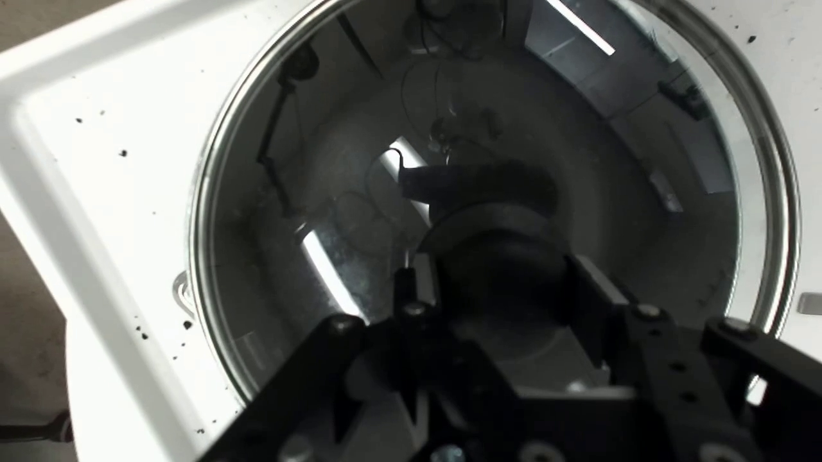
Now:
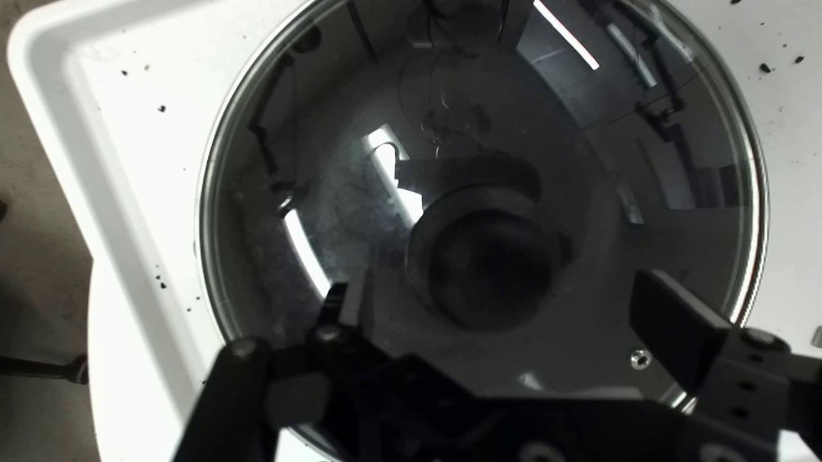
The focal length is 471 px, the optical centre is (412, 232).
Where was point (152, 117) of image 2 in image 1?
[116, 164]
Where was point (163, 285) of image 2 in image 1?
[144, 335]
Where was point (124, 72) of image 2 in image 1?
[79, 119]
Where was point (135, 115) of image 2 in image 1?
[97, 164]
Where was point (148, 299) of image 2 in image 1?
[129, 351]
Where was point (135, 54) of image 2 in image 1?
[89, 100]
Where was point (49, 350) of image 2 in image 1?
[28, 411]
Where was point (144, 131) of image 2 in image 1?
[106, 178]
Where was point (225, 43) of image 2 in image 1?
[182, 79]
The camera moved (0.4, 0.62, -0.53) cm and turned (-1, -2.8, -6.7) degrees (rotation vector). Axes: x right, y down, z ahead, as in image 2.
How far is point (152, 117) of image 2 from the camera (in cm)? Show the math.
Same point in image 1: (116, 164)
Lens distortion: small
Corrected for the turn = (116, 164) rotated by (1, 2.8, 6.7) degrees = (156, 126)
Disparity in y = 126 - 117 = 9 px, too small to triangulate
Estimated depth ~ 30.9 cm
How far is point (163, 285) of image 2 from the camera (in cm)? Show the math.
Same point in image 1: (144, 335)
Lens distortion: small
Corrected for the turn = (144, 335) rotated by (1, 2.8, 6.7) degrees = (165, 294)
Disparity in y = 294 - 285 = 9 px, too small to triangulate
Estimated depth ~ 33.3 cm
